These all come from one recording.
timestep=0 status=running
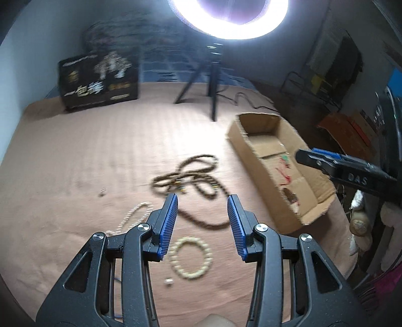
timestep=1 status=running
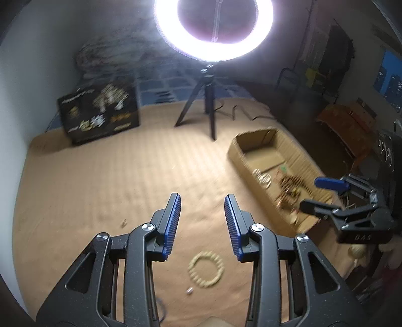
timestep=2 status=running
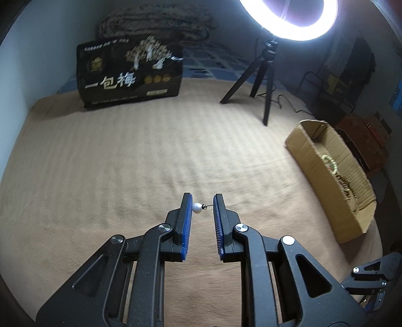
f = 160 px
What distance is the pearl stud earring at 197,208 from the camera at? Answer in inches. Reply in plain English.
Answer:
Looking through the camera, the pearl stud earring at 197,208 is about 4.6 inches away.
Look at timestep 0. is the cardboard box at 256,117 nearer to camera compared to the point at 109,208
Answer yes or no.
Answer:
no
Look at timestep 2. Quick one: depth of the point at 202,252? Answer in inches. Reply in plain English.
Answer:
The point at 202,252 has a depth from the camera of 6.1 inches.
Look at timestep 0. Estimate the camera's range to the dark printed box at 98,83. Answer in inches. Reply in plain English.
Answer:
The z-distance from the camera to the dark printed box at 98,83 is 11.8 inches.
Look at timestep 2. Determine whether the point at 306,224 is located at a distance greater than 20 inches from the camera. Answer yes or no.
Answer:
no
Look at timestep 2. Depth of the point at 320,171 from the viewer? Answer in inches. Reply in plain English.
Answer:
From where the picture was taken, the point at 320,171 is about 8.4 inches away.
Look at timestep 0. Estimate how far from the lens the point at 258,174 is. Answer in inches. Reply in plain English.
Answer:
The camera sees the point at 258,174 at a depth of 10.3 inches.
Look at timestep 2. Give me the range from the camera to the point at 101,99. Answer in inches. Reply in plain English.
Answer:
Looking through the camera, the point at 101,99 is about 10.4 inches away.
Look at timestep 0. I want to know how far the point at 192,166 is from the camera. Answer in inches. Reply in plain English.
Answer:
The distance between the camera and the point at 192,166 comes out to 11.2 inches.
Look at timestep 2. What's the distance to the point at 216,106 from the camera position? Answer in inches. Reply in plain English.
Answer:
The point at 216,106 has a depth from the camera of 13.6 inches.
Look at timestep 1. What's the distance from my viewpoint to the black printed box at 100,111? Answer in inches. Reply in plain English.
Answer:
The black printed box at 100,111 has a depth from the camera of 13.2 inches.
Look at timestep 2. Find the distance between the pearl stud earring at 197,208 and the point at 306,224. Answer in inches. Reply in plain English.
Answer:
A string stretched from the pearl stud earring at 197,208 to the point at 306,224 would measure 7.9 inches.
